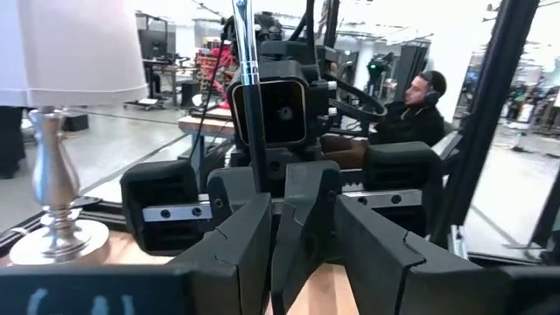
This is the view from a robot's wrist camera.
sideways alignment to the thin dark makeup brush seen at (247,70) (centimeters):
left 2.5
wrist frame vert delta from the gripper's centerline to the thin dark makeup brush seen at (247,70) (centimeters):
up 5.0
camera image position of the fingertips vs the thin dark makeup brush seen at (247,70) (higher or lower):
lower
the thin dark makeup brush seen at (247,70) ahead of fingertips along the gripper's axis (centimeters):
3.2
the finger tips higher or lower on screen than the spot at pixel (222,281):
higher
